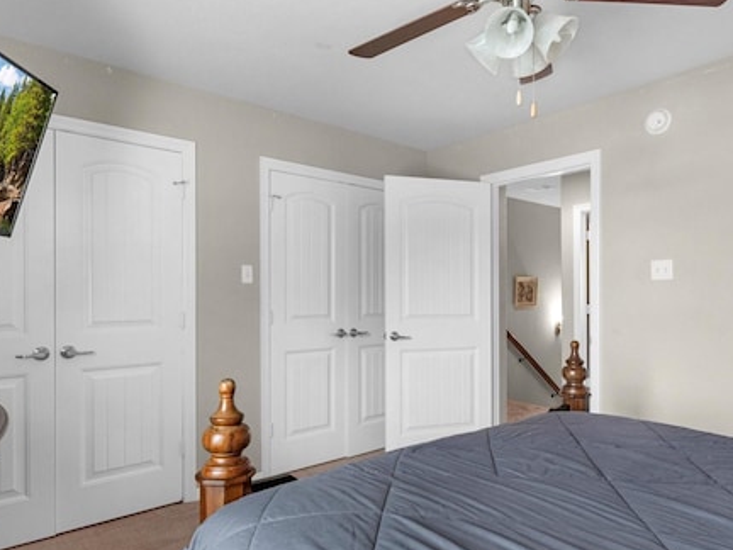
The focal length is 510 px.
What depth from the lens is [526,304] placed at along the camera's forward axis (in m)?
5.75

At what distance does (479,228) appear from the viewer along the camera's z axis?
3.58 m

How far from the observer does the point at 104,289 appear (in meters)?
2.69

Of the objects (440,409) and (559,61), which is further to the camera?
(440,409)

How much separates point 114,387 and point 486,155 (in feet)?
9.04

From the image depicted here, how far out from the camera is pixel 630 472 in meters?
1.16

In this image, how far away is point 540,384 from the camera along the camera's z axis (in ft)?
18.7

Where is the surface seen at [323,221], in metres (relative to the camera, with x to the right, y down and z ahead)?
(-0.28, -0.36, 3.47)

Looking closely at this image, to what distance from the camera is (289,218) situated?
3.33 meters

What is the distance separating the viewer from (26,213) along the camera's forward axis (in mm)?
2492

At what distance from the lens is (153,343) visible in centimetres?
282

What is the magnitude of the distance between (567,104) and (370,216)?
1.50m

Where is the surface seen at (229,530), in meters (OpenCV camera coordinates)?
(-0.26, 0.49, 1.00)

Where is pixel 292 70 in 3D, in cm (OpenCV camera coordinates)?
(-37, -105, 270)

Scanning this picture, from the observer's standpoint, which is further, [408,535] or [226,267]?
[226,267]

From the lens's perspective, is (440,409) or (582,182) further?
(582,182)

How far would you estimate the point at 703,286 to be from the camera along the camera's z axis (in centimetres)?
247

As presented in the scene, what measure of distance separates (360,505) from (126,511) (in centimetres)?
223

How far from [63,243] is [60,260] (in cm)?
8

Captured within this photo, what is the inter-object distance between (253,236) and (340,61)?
3.79 feet

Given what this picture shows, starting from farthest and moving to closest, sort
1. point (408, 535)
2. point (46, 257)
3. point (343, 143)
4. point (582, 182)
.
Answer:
point (582, 182)
point (343, 143)
point (46, 257)
point (408, 535)

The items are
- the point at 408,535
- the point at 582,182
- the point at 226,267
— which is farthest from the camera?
the point at 582,182

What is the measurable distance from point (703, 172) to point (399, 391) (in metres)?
2.19
